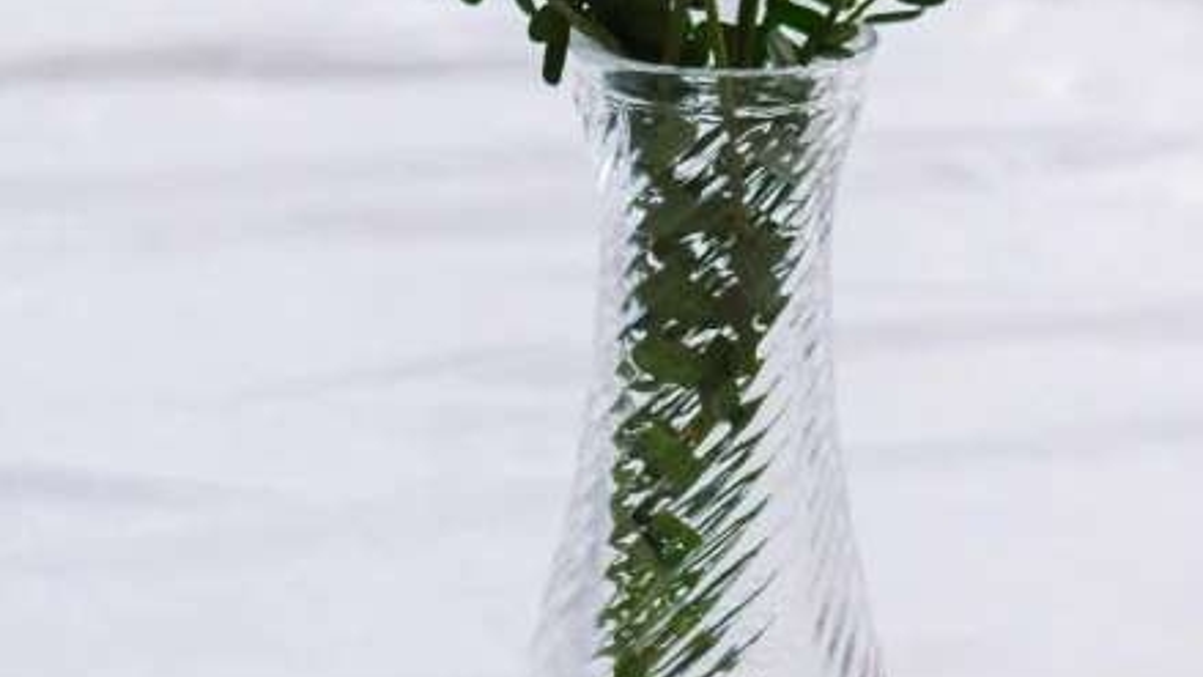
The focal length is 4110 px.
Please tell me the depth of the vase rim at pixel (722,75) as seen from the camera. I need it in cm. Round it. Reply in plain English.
Close to 65 centimetres.
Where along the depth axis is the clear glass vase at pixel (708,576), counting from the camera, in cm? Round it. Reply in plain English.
Depth: 69 centimetres.
